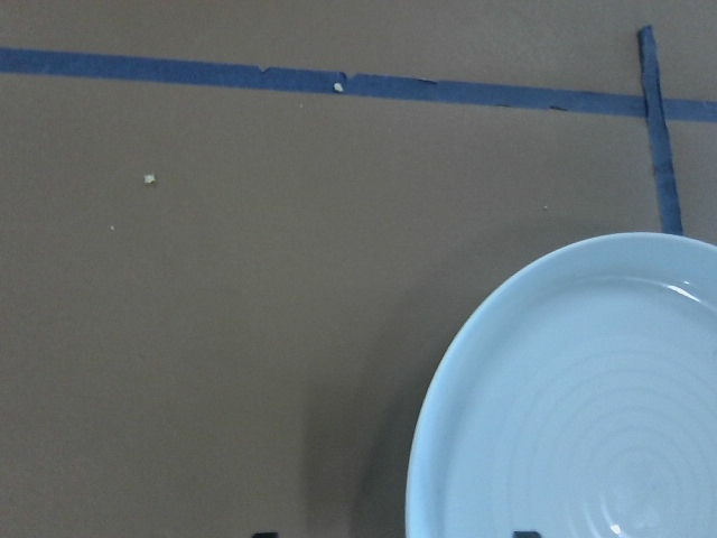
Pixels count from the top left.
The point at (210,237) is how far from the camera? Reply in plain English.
The point at (210,237) sits 18.2 cm from the camera.
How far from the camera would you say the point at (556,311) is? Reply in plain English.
Seen from the camera, the point at (556,311) lies at a depth of 18.8 cm.
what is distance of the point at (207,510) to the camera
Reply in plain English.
Looking through the camera, the point at (207,510) is about 16.6 cm away.
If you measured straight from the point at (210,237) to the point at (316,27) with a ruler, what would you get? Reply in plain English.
Measured in 3D, the distance from the point at (210,237) to the point at (316,27) is 9.3 cm.
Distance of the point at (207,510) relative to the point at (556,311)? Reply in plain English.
The straight-line distance between the point at (556,311) and the point at (207,510) is 13.6 cm.
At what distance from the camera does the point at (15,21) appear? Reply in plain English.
The camera is separated from the point at (15,21) by 18.4 cm.
